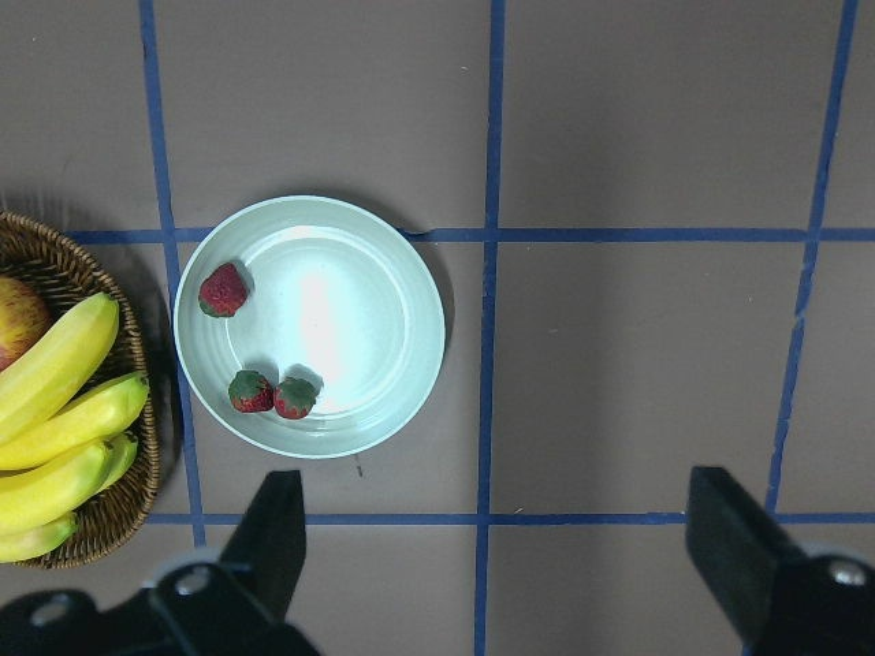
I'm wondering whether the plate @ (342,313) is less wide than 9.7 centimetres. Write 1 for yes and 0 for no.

0

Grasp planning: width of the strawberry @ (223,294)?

4 centimetres.

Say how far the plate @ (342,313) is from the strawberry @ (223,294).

9 centimetres.

